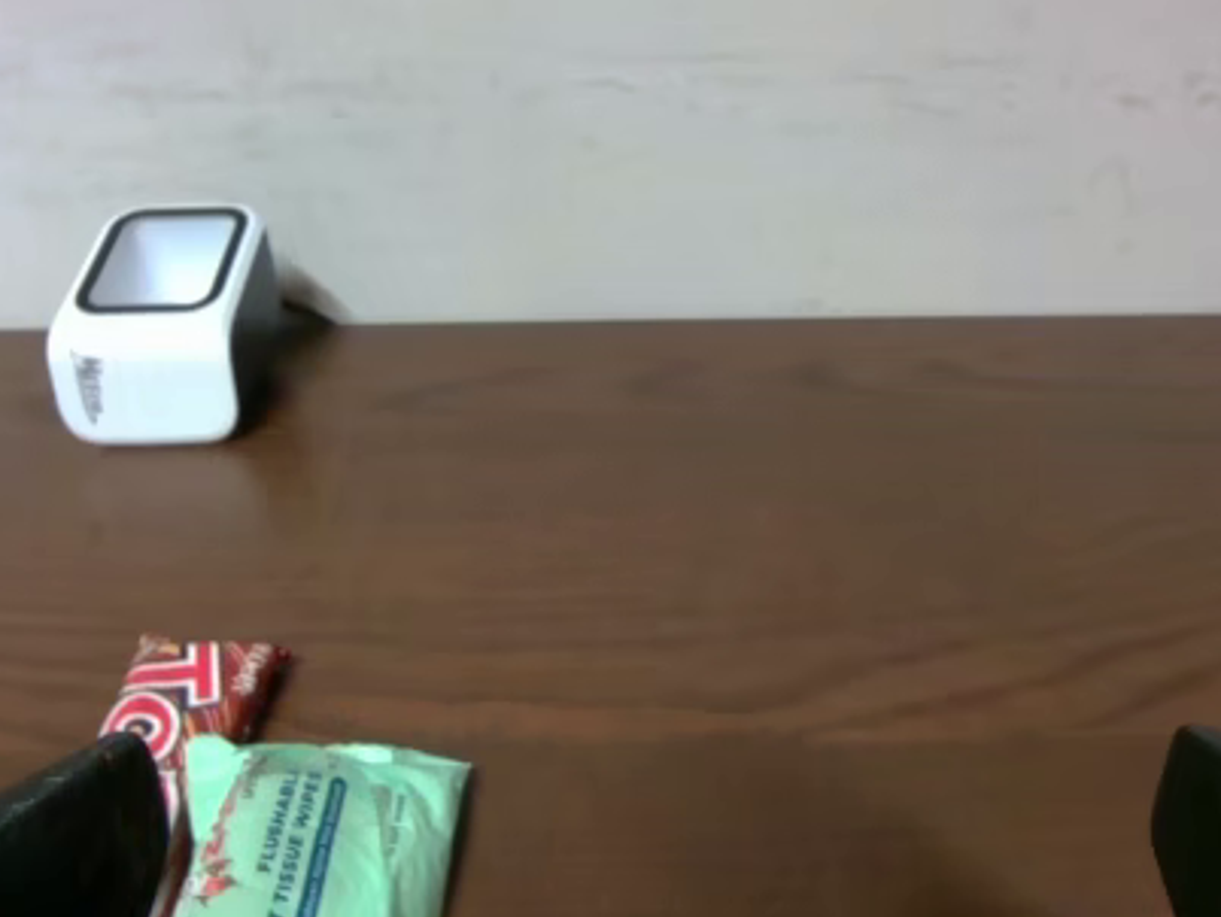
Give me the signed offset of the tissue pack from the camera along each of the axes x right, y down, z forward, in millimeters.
[-83, 98, 240]
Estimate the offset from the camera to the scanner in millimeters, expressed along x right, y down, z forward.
[-225, -66, 457]
